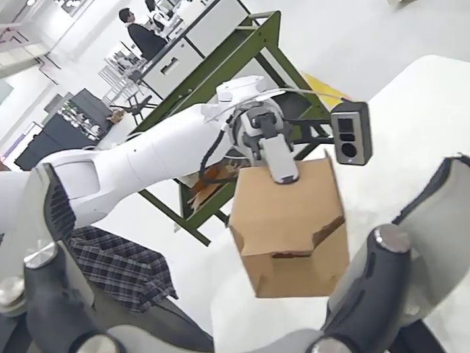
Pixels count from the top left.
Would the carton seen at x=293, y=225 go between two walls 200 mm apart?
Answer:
yes
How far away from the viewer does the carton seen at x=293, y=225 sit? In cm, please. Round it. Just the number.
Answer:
22
